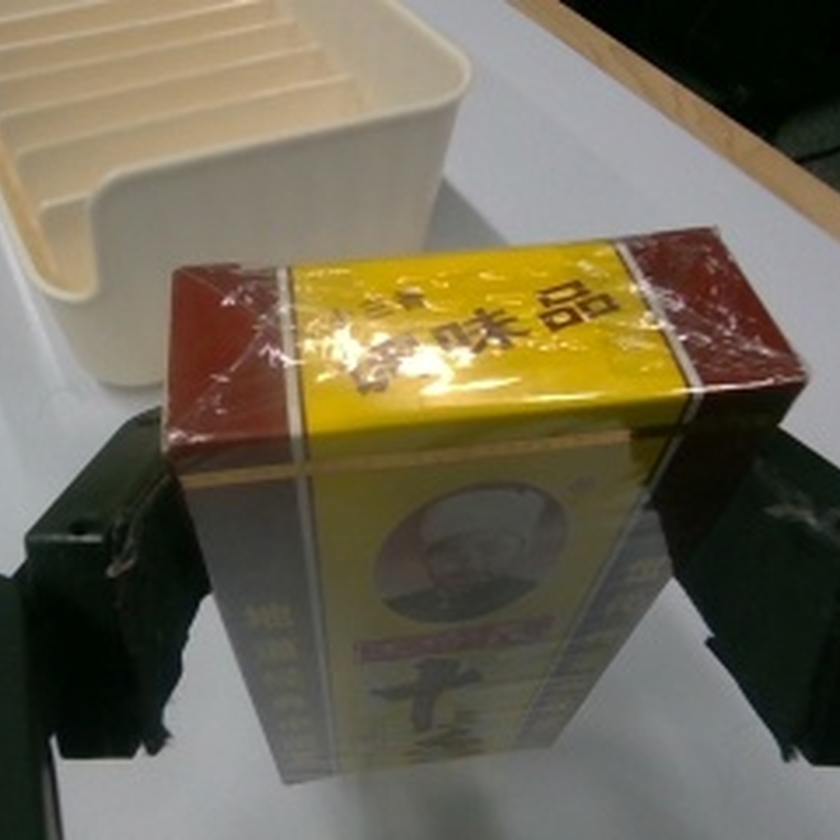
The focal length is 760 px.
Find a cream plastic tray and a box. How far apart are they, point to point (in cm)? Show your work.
Cream plastic tray: pixel (260, 176), depth ≈ 20.9 cm
Box: pixel (463, 421), depth ≈ 6.1 cm
Difference across the image ≈ 7.7 cm
Depth difference = 20.9 - 6.1 = 14.8 cm
Distance = sqrt(difference across the image^2 + depth difference^2) = sqrt(7.7^2 + 14.8^2) = 16.7 cm
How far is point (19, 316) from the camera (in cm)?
28.5
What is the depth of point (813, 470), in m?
0.076
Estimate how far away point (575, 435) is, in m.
0.064
